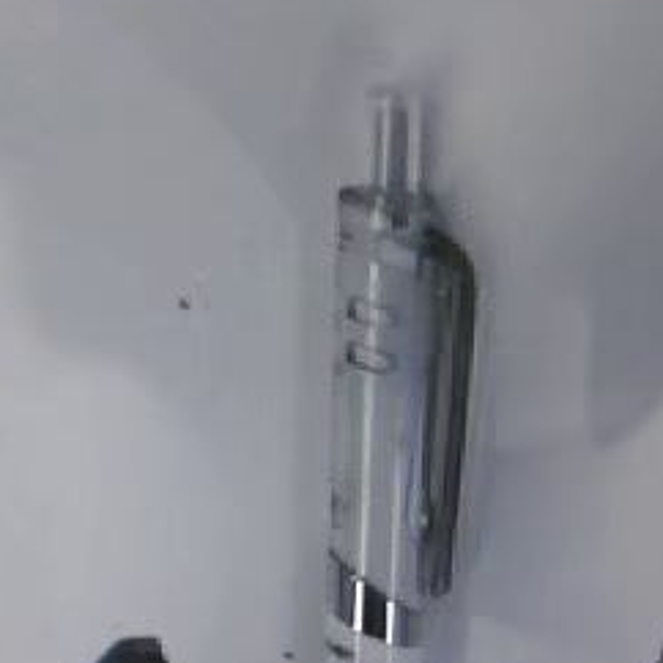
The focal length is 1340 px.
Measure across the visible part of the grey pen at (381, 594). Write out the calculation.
Physical size: about 1.4 cm
Endpoints: (329, 593), (439, 596)
Size in pixels = sqrt((439 - 329)^2 + (596 - 593)^2) = 110 px
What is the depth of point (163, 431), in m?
0.160
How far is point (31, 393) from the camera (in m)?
0.159
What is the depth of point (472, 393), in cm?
15.9
